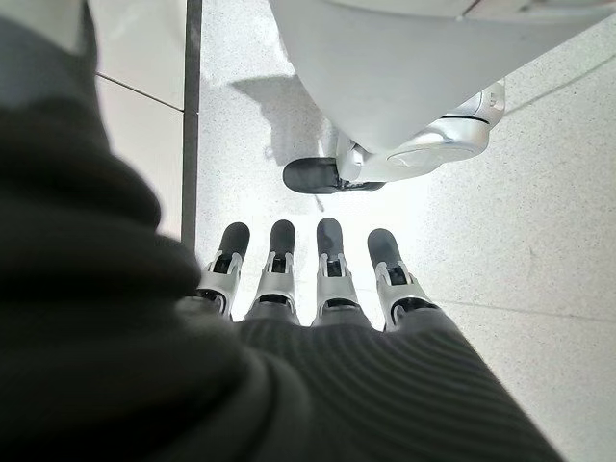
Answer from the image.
Is point (107, 50) or is point (191, 208) the farther one from the camera? Reply in plain English.
The more distant is point (191, 208).
Range to point (531, 335)? I need it in centimetres. Reply in plain English.
Point (531, 335) sits about 52.5 centimetres away.
What's the distance from my viewpoint to point (394, 187)? I need it in centimetres. Reply in plain English.
That's 52.8 centimetres.
Where along the depth axis is point (567, 355), counting from the camera? I need it in centimetres. Reply in plain English.
That's 51.7 centimetres.
From the viewpoint of this shot, is point (528, 403) under 100 centimetres away? Yes or no?
yes
distance camera point (555, 176)
I need it in centimetres. Reply in plain English.
About 48.4 centimetres from the camera.
What's the straight distance from point (531, 335) over to point (107, 50)? I need it in centimetres. Reply in plain English.
Close to 79.5 centimetres.
